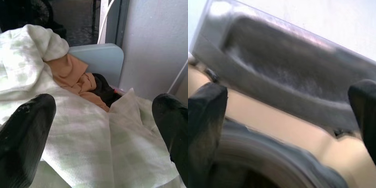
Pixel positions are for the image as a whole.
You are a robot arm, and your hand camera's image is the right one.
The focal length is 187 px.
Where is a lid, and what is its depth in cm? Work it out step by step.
Location: (299, 73)
Endpoints: (276, 107), (310, 32)
Size in the image = √((310 - 276)² + (107 - 32)²) = 82 px
Actual size ≈ 17.1 cm
Distance from the camera = focal length · actual size / size in the image = 187 · 17.1 / 82 = 39.0 cm
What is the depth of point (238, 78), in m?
0.38
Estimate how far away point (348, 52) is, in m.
0.37
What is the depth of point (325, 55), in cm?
37.7
